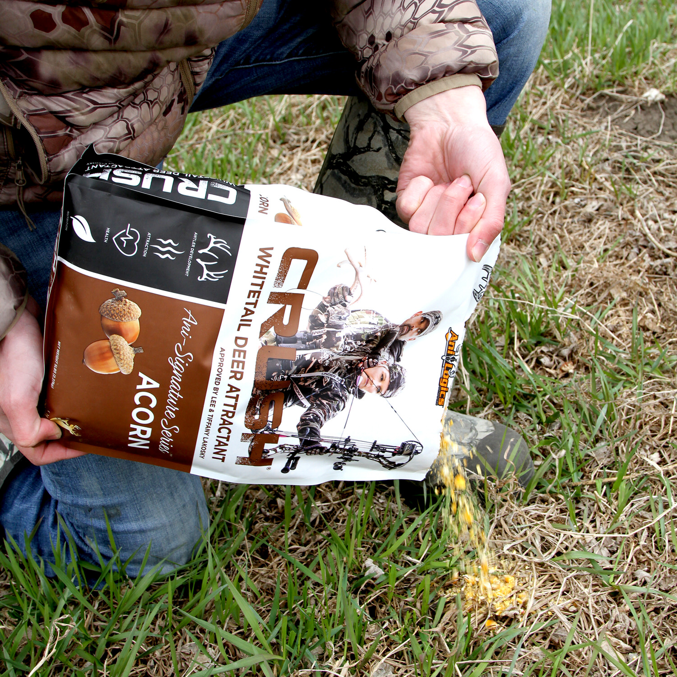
Need the beige cuff's length.
0.086 m
width of the bag of deer attractant @ 248,327?
0.266 m
Camera distance of the bag of deer attractant @ 248,327?
0.771 m
How far is the rubber boot @ 367,158 from me, looking through this camera?
1.001 m
